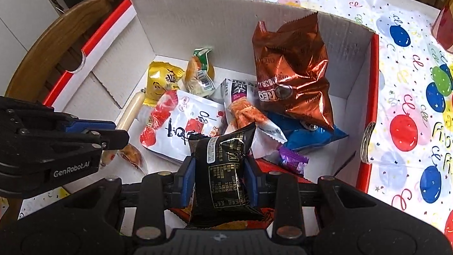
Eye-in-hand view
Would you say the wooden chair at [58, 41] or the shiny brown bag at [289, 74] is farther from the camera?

wooden chair

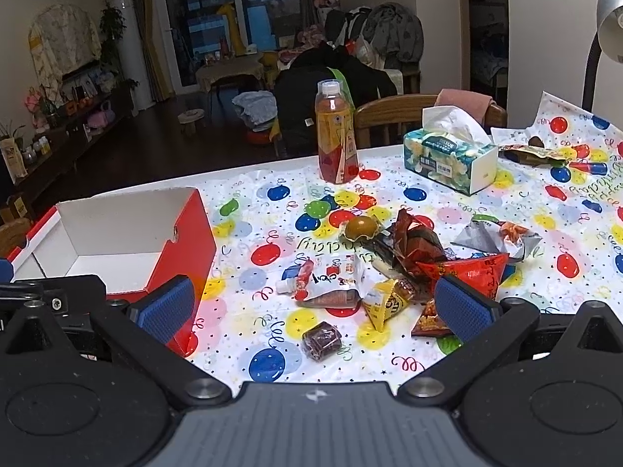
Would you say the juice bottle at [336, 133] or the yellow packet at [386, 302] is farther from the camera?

juice bottle

